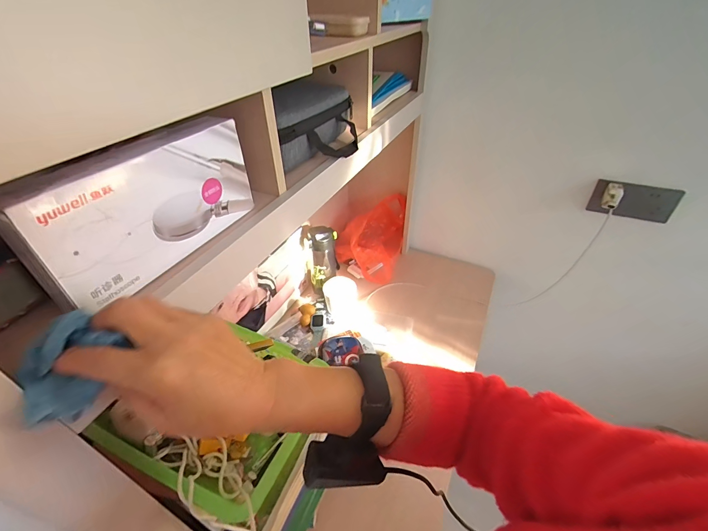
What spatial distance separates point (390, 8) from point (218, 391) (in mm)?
781

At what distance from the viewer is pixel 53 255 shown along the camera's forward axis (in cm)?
23.0

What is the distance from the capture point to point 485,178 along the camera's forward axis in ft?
3.56

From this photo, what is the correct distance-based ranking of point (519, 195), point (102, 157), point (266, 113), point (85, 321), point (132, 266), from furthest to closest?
point (519, 195) > point (266, 113) > point (132, 266) > point (102, 157) > point (85, 321)

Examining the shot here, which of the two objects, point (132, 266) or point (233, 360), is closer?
point (233, 360)

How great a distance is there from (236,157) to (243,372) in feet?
0.76

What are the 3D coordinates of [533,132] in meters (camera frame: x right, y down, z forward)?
(0.437, -0.321, 0.815)

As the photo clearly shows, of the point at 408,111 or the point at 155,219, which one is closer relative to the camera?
the point at 155,219

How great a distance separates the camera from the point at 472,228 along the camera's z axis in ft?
4.03

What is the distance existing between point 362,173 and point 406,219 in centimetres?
20.6

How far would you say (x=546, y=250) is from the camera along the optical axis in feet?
3.20

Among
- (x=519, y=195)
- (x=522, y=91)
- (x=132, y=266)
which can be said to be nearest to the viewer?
(x=132, y=266)

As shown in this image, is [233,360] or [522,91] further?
[522,91]

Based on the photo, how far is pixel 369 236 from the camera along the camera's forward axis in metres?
1.13

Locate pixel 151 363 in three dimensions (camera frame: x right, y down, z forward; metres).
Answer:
(-0.128, 0.062, 0.212)

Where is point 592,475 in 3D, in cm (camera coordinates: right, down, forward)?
(15.3, 13.4, 21.4)

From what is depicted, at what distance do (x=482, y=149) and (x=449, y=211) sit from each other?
30.0 cm

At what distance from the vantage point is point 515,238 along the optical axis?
3.475 ft

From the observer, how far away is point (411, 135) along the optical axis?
92.5 centimetres

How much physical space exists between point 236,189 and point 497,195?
917mm

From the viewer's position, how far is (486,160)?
1043 millimetres

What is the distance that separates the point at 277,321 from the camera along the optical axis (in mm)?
916

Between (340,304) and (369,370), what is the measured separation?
60.5cm
